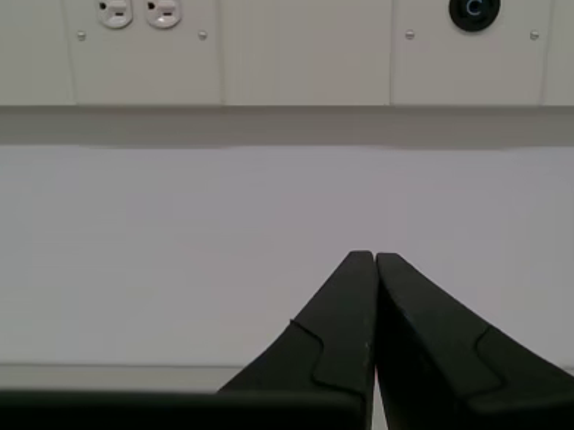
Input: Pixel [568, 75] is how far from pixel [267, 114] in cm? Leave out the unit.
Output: 25.7
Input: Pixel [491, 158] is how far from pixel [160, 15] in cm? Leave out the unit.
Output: 31.6
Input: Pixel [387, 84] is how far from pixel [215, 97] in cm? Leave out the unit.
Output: 13.9
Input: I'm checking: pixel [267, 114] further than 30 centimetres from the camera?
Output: yep
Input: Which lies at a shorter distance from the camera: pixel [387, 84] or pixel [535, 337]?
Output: pixel [387, 84]
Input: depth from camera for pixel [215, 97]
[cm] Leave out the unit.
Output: 46.2
